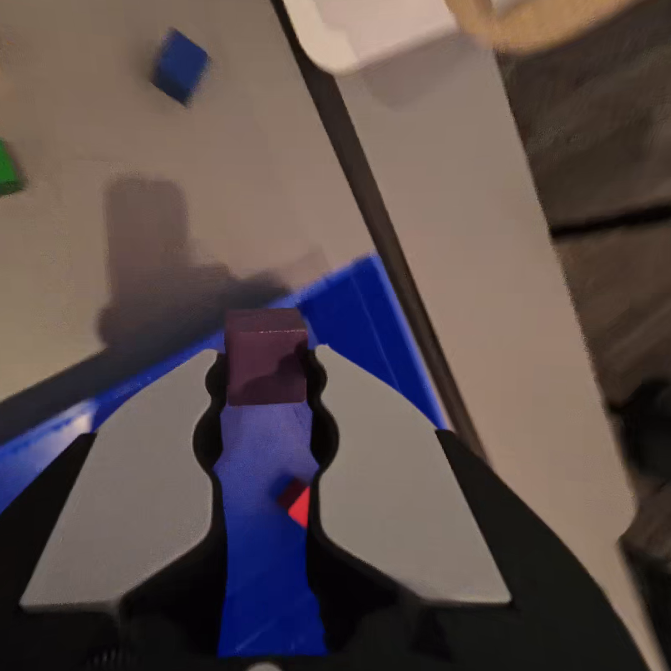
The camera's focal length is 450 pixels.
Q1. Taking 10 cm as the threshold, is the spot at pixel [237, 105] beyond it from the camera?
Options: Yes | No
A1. Yes

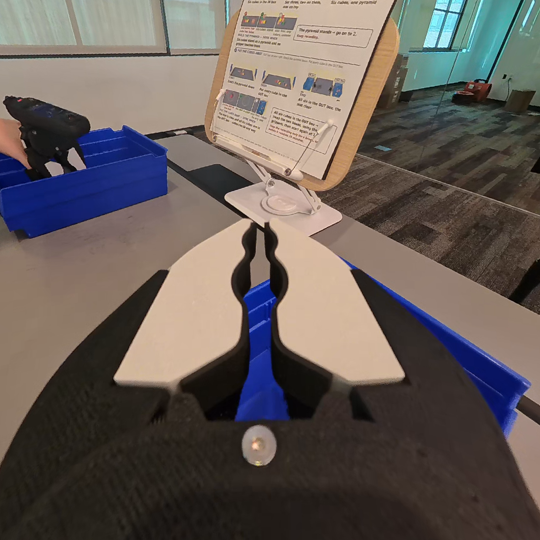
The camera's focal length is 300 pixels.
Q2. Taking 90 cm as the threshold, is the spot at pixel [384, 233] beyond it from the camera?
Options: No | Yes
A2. Yes

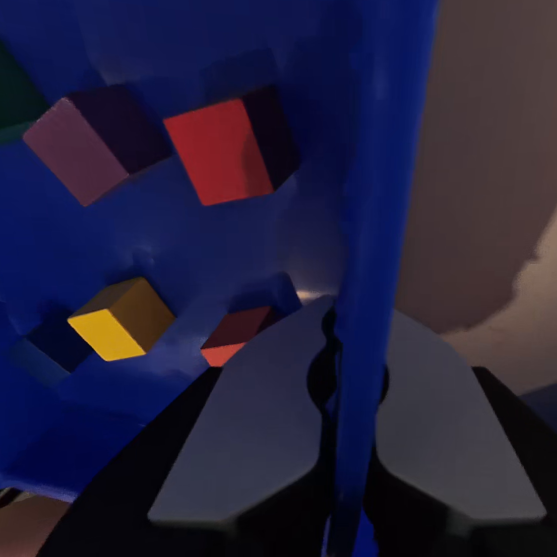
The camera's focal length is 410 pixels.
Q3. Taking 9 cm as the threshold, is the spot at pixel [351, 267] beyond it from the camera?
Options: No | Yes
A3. No

